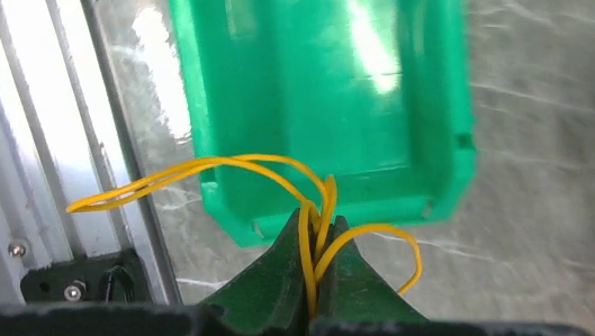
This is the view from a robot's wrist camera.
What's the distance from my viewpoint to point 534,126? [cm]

I'd say 28.4 cm.

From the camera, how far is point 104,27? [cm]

27.7 cm, roughly.

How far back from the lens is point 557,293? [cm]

Looks like 31.2 cm.

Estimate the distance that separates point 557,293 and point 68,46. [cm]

It comes to 33.9 cm.

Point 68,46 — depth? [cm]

It's about 27.8 cm away.

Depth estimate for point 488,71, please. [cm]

27.6 cm, roughly.

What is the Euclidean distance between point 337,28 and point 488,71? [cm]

Just about 9.2 cm.

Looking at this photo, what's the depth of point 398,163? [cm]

I'd estimate 28.7 cm.

